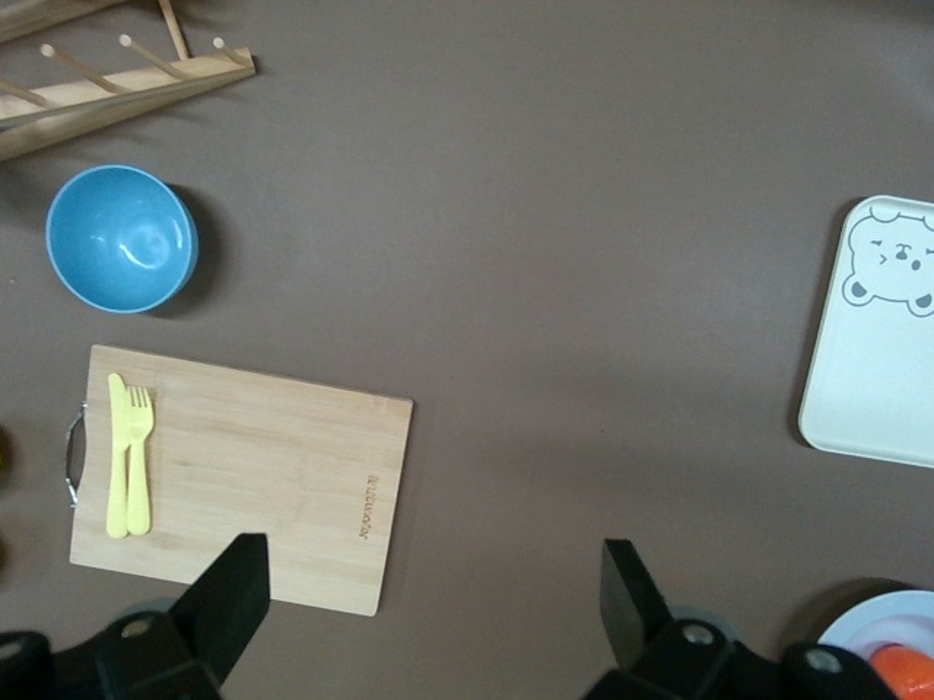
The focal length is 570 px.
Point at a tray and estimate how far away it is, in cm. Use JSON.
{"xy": [876, 352], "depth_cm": 58.3}
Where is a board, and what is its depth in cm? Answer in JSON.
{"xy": [250, 473], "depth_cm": 58.3}
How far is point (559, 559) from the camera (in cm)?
60.8
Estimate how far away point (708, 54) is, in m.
0.556
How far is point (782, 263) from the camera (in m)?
0.578
